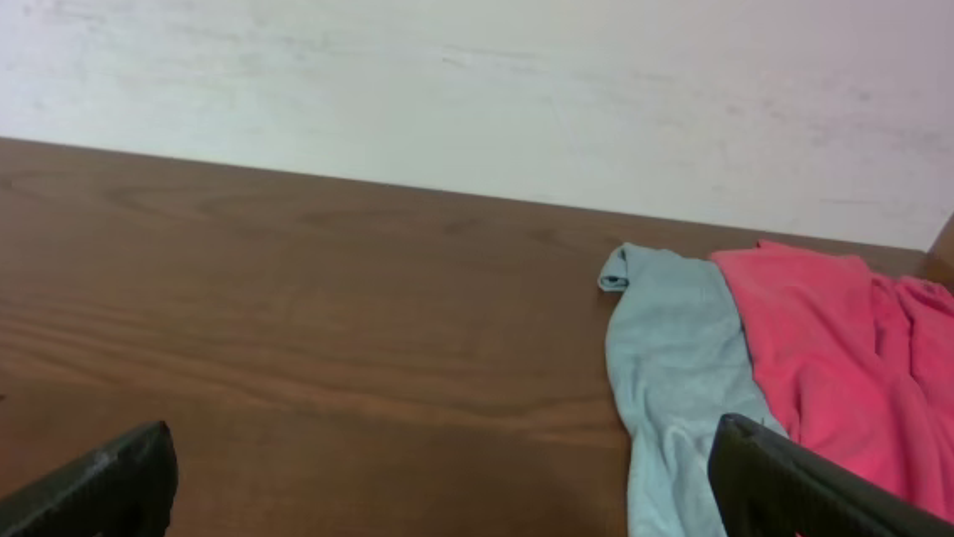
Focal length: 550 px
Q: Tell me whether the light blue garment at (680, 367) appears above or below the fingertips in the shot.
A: In the shot, the light blue garment at (680, 367) is above the fingertips.
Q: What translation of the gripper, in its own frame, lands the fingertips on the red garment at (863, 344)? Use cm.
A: Move the gripper 30.7 centimetres to the right, 14.4 centimetres down and 26.2 centimetres forward.
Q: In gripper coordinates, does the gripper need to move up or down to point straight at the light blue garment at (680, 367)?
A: Move the gripper down.
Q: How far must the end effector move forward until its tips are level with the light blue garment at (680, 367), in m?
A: 0.244 metres along the approach axis.
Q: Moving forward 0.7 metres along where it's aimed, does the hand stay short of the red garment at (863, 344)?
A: nope
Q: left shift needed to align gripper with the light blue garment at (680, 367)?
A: nope
